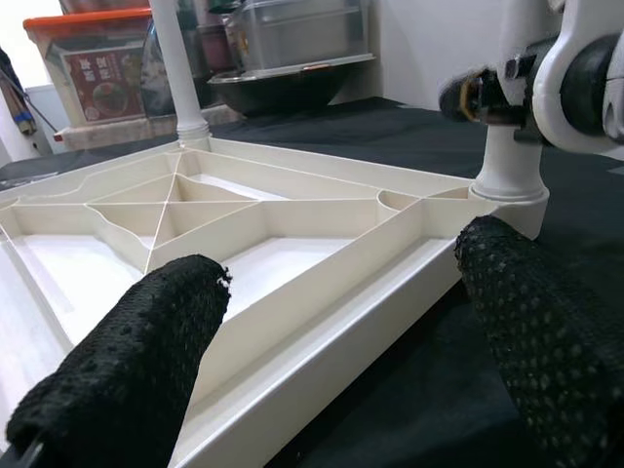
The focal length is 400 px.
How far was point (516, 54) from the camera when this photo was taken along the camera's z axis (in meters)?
0.211

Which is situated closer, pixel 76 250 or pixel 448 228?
pixel 448 228

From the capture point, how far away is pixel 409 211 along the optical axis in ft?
0.848

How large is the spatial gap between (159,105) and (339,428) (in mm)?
1087

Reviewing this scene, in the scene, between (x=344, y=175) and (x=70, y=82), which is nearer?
(x=344, y=175)

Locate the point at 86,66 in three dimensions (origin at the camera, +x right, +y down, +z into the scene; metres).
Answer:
(-0.589, -0.415, 1.018)

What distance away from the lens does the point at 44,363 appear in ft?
0.659

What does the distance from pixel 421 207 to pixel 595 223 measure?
0.441ft

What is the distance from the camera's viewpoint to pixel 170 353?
6.9cm

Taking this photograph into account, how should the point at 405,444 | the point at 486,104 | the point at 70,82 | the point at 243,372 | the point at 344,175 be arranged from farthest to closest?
1. the point at 70,82
2. the point at 344,175
3. the point at 486,104
4. the point at 243,372
5. the point at 405,444

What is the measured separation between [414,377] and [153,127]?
1.089 m

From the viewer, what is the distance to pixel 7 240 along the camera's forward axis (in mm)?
358

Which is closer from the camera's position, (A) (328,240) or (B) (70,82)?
(A) (328,240)

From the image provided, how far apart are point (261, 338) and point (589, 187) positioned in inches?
12.71

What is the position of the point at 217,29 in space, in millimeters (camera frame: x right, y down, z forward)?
(-272, -550, 1097)

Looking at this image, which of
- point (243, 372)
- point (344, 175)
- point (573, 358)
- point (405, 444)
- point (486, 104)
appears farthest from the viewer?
point (344, 175)

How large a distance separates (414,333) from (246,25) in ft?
2.594

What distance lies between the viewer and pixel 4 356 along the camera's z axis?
21.2cm

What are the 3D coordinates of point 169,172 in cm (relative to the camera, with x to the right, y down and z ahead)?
(-19.4, -7.5, 52.3)

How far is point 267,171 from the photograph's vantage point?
1.399ft

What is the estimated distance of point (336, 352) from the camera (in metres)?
0.163

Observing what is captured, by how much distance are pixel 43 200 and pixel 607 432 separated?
1.725ft

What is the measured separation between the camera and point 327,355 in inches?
6.26
